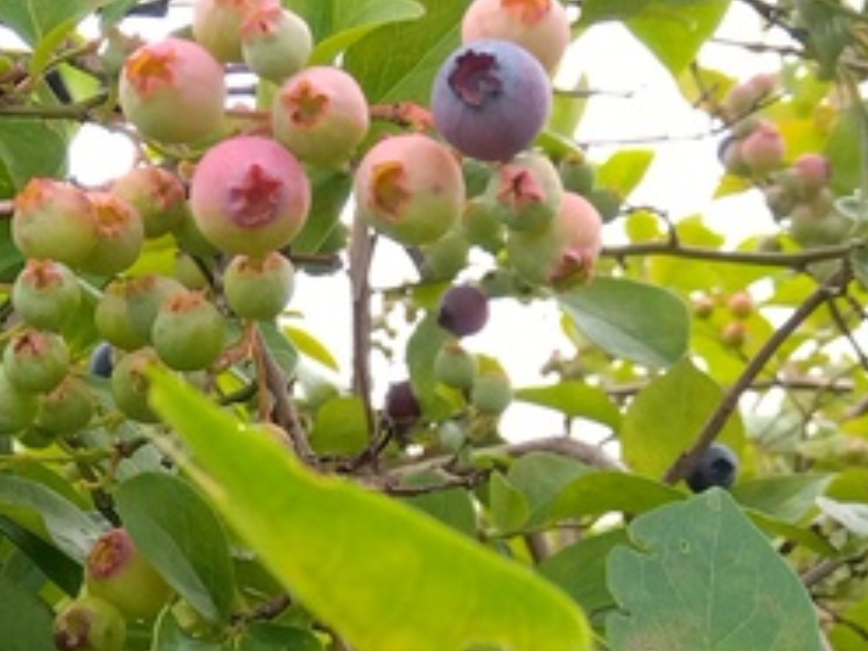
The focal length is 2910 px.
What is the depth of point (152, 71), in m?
0.35
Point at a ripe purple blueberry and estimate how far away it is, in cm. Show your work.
Position in the image: (491, 99)
Endpoints: (477, 159), (505, 40)
Apparent span = sqrt((505 - 477)^2 + (159 - 40)^2) = 122 px
True span: about 1.5 cm
Distance = focal length * true span / apparent span = 2910 * 1.5 / 122 = 35.8 cm
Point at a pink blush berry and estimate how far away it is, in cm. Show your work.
Position in the image: (250, 197)
Endpoints: (208, 152), (288, 239)
Apparent span = sqrt((288 - 208)^2 + (239 - 152)^2) = 118 px
True span: about 1.4 cm
Distance = focal length * true span / apparent span = 2910 * 1.4 / 118 = 34.5 cm
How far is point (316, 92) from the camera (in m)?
0.34
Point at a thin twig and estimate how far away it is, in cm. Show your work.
Position in the image: (747, 383)
Endpoints: (666, 481), (824, 285)
Apparent span = sqrt((824 - 666)^2 + (481 - 285)^2) = 252 px
True span: about 4.4 cm
Distance = focal length * true span / apparent span = 2910 * 4.4 / 252 = 50.8 cm
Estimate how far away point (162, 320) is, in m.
0.37
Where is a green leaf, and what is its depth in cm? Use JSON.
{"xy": [421, 631], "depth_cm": 22.9}
